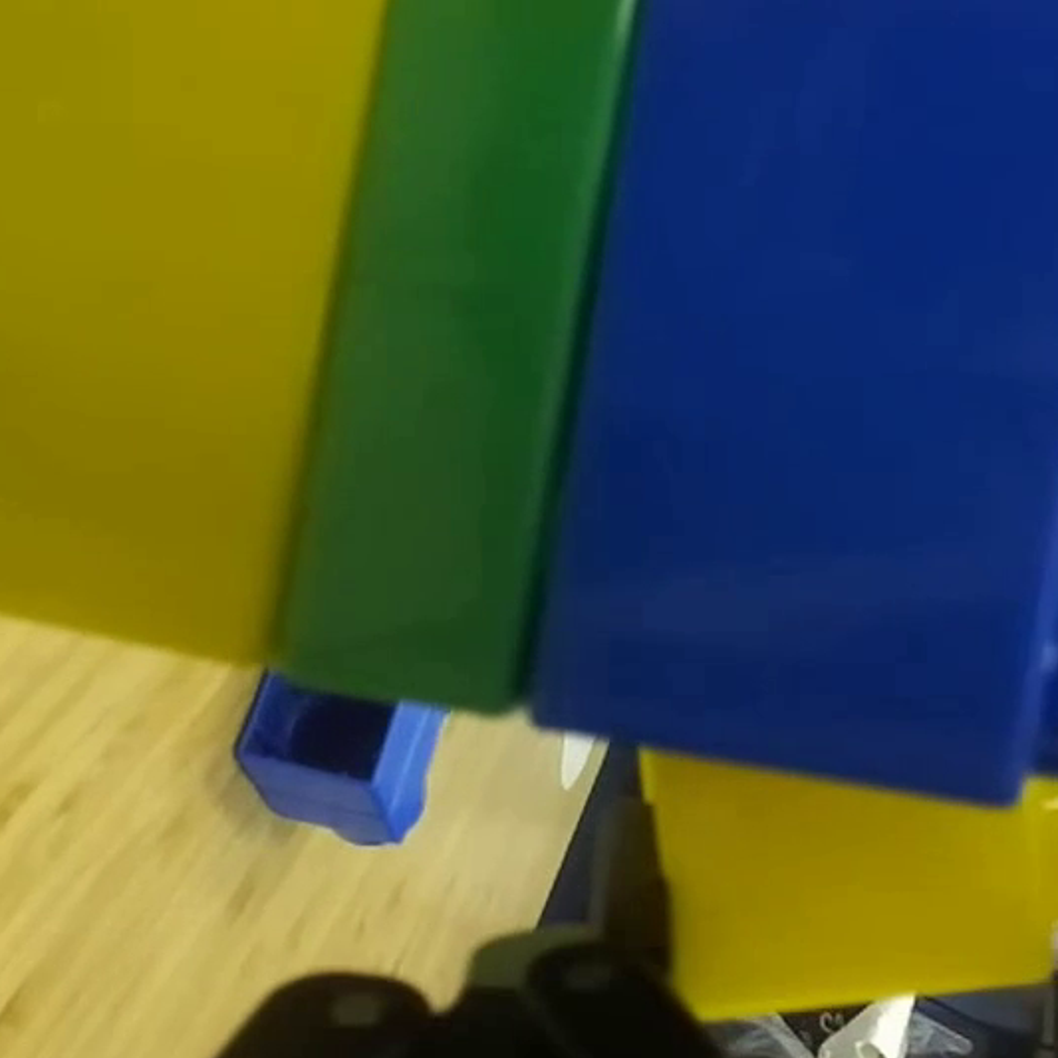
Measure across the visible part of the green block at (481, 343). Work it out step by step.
Actual span ≈ 1.9 cm
Edge pixels: (332, 319), (579, 360)
Span in the image = √((579 - 332)² + (360 - 319)²) = 250 px
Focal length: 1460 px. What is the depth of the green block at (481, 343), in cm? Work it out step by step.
Depth = focal length · actual span / span in the image = 1460 · 1.9 / 250 = 11.1 cm
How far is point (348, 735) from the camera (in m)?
0.321
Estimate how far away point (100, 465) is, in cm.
11.3
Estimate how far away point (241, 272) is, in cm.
10.9
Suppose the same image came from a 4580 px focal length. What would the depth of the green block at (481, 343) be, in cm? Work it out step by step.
Depth = focal length · actual span / span in the image = 4580 · 1.9 / 250 = 34.8 cm
